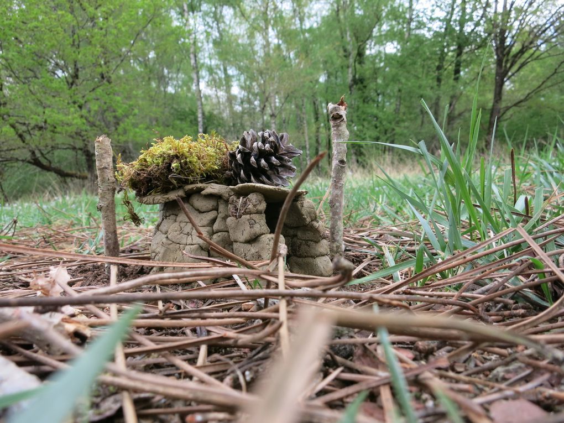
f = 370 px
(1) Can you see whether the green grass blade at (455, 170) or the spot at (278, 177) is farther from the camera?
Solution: spot at (278, 177)
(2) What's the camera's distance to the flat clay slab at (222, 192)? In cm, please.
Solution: 26.7
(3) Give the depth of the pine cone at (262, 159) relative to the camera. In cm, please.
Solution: 27.7
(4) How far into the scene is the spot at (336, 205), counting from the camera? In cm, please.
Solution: 26.3
